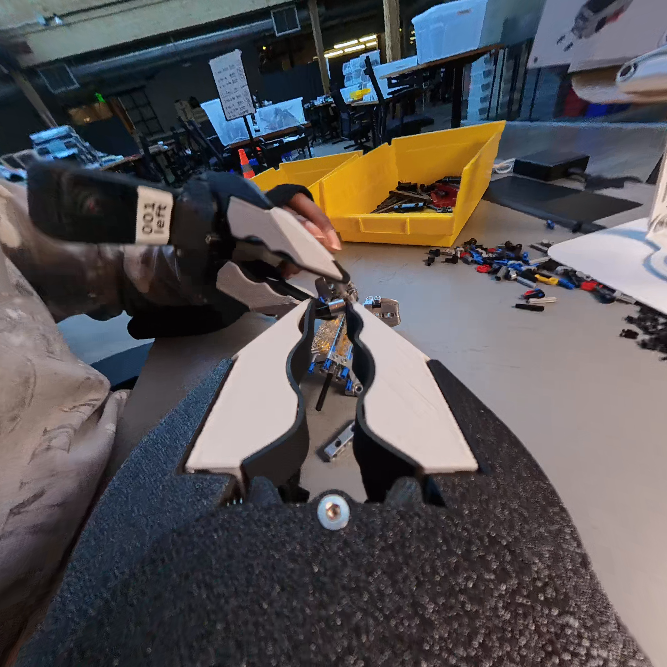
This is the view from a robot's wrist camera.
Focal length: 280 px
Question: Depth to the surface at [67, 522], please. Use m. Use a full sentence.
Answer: The surface at [67, 522] appears at a camera distance of 0.193 m.

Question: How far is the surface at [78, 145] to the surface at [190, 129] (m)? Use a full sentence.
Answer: A straight line from the surface at [78, 145] to the surface at [190, 129] would be 1.226 m long.

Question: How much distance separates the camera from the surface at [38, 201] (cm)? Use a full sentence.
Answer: The surface at [38, 201] appears at a camera distance of 15.0 cm.

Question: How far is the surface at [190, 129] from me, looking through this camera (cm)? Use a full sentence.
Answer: The surface at [190, 129] is at a depth of 348.6 cm.

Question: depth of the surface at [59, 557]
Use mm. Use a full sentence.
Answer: The z-distance from the camera to the surface at [59, 557] is 185 mm.

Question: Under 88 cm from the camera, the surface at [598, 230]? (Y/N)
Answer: Y

